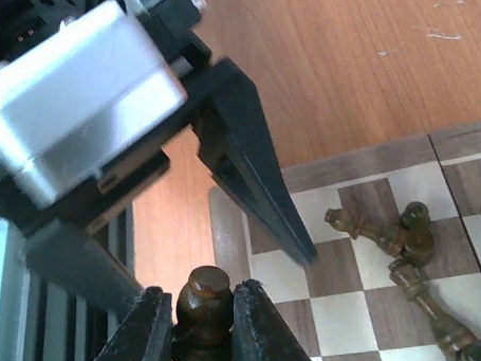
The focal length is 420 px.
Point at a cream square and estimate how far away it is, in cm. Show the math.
Position in the image: (345, 329)
Edges: (316, 329), (369, 319)
Apparent span = √((369 - 316)² + (329 - 319)²) = 54 px
True span ≈ 2.9 cm
Depth = focal length · true span / apparent span = 420 · 2.9 / 54 = 22.6 cm
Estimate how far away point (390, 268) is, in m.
0.219
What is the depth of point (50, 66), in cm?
8.9
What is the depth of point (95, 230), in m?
0.195
